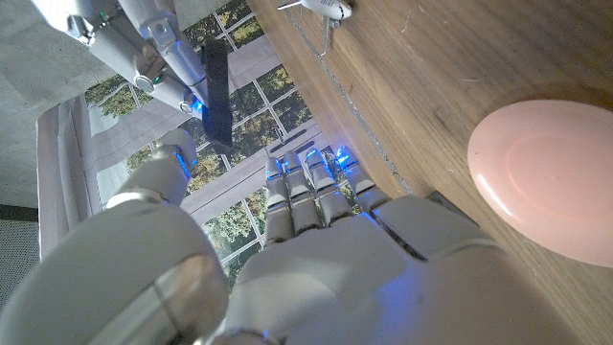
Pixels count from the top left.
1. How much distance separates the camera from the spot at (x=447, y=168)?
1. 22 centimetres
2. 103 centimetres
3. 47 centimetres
1
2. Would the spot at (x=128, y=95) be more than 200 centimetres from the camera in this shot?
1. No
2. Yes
1
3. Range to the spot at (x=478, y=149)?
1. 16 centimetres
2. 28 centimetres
1
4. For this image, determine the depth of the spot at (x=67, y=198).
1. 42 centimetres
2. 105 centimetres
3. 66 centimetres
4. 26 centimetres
3
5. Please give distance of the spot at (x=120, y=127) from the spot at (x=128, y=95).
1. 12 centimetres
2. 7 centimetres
1
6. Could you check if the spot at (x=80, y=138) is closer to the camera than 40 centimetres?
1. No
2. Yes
1
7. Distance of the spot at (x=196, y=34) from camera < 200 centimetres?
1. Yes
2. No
1
